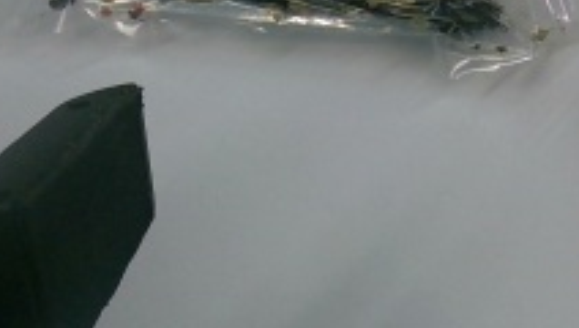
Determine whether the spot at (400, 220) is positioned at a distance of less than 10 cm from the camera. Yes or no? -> no
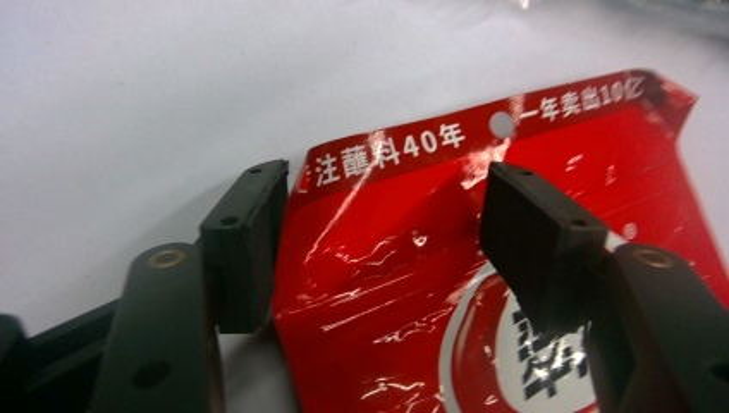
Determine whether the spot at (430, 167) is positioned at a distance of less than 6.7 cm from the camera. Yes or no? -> no
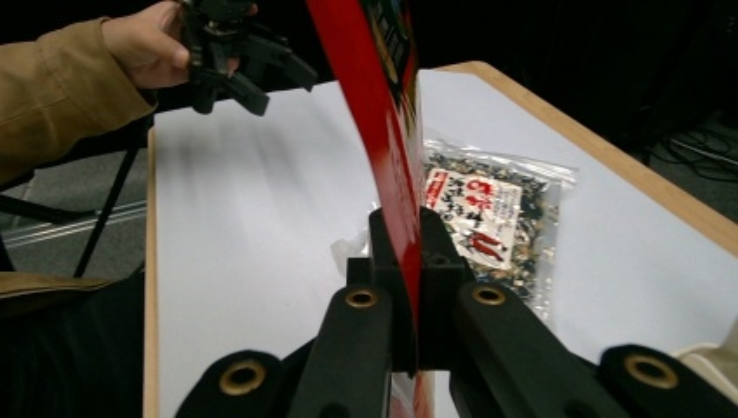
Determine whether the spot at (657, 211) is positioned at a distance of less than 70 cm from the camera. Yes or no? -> yes
